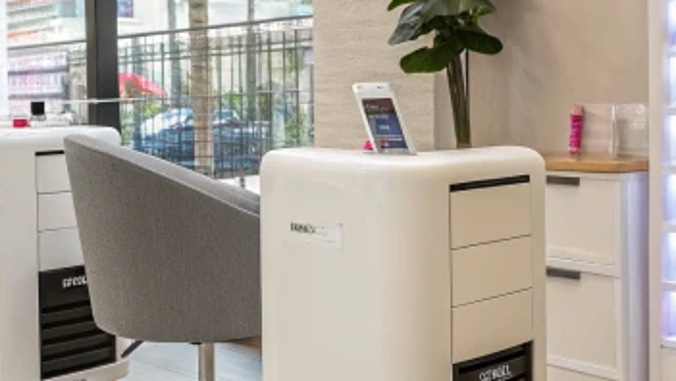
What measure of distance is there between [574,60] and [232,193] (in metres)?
1.53

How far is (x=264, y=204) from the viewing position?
2.34m

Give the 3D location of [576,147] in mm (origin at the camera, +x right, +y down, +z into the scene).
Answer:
(790, -145, 3562)

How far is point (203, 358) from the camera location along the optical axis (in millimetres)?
2701

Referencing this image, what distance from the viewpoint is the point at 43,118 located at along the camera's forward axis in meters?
3.81

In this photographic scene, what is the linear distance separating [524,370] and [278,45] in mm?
3146

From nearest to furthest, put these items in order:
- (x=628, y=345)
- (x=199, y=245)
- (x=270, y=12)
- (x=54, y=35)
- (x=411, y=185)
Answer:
1. (x=411, y=185)
2. (x=199, y=245)
3. (x=628, y=345)
4. (x=270, y=12)
5. (x=54, y=35)

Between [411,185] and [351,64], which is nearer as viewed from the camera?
[411,185]

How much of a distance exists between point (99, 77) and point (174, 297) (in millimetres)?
3624

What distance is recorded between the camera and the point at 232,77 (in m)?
5.46

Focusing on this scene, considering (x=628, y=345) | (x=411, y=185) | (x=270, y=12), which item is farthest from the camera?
(x=270, y=12)

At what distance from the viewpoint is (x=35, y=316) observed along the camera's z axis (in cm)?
341

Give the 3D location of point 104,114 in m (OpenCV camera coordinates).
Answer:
(-1.33, -0.44, 6.07)

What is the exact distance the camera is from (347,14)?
412cm

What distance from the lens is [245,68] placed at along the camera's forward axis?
5.36m

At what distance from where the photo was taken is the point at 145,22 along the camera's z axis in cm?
610

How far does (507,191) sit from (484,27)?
177 cm

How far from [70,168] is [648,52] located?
1.82 metres

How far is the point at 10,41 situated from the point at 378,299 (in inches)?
235

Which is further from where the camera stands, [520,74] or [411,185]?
[520,74]

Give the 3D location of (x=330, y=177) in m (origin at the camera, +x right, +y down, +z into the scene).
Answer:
(-0.02, -0.03, 2.17)

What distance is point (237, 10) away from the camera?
18.1ft

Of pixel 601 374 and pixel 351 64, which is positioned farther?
pixel 351 64
